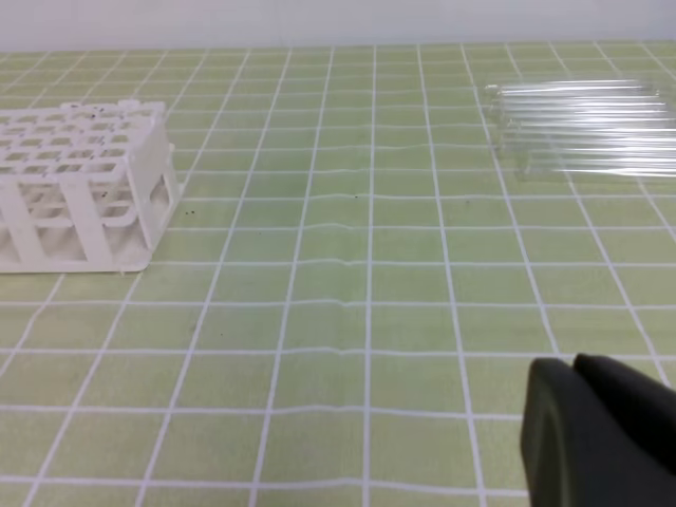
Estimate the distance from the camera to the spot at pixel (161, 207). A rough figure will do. about 42 centimeters
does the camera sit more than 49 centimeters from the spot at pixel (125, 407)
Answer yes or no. no
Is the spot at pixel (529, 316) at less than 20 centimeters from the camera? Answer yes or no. no
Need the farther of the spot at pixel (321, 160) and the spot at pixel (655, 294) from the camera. the spot at pixel (321, 160)
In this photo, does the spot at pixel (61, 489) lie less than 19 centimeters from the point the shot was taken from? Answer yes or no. no
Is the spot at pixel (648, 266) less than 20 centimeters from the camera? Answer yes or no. no
